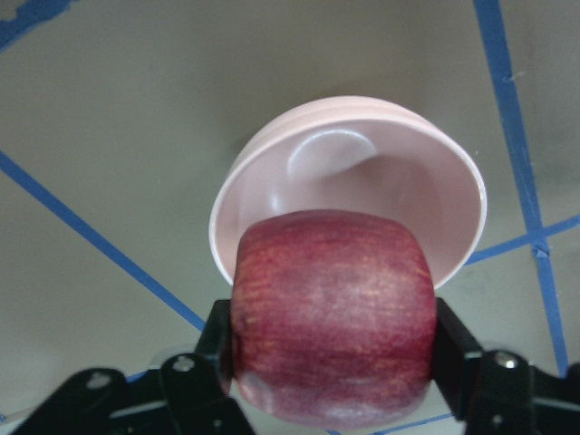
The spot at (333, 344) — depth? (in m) ~0.116 meters.
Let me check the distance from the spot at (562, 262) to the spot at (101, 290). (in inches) ~12.3 inches.
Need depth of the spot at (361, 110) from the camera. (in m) ~0.156 meters.
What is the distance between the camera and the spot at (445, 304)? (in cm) ~14.3 centimeters.
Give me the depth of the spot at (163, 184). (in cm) ~23.0 centimeters.
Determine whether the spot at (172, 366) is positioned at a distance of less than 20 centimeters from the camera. Yes.
